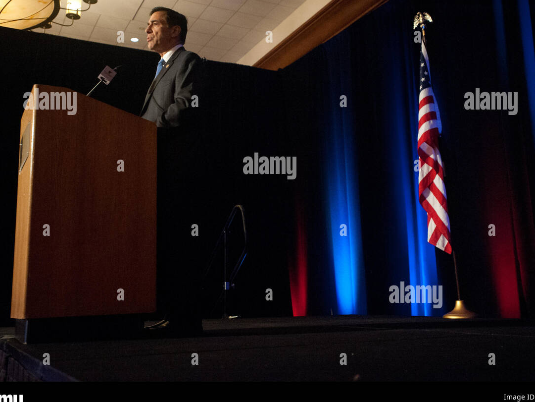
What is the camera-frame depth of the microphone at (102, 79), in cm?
172.3
